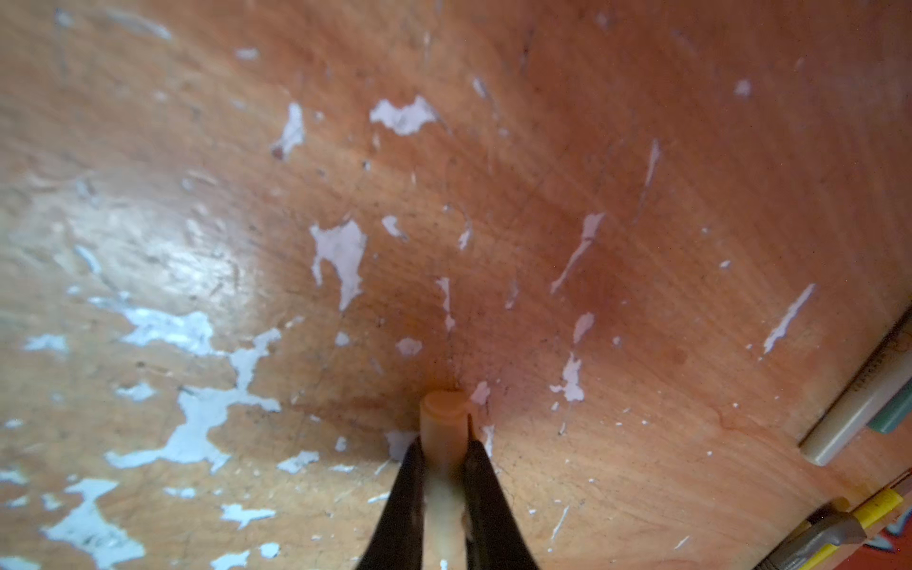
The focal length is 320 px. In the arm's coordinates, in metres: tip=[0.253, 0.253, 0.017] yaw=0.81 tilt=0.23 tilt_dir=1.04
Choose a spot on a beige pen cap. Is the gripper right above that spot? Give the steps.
Beige pen cap: pixel (442, 412)
Going straight down, the gripper lands at: (442, 458)
Gap right in the picture ~ -0.001 m
Gap up in the picture ~ 0.021 m
Picture right, in the arm's axes = (cos(yaw), sin(yaw)) = (cos(0.81), sin(0.81)) = (0.689, 0.724)
Picture up, in the arm's axes = (-sin(yaw), cos(yaw)) = (-0.724, 0.689)
Move = gap right * picture right + gap up * picture up = -0.001 * (0.689, 0.724) + 0.021 * (-0.724, 0.689) = (-0.016, 0.014) m
New position = tip + move = (0.253, 0.253) + (-0.016, 0.014) = (0.237, 0.267) m
Distance to move = sqrt((-0.016)**2 + 0.014**2) = 0.021 m
Lined up (within 0.02 m)? 0.021 >= 0.02, so no
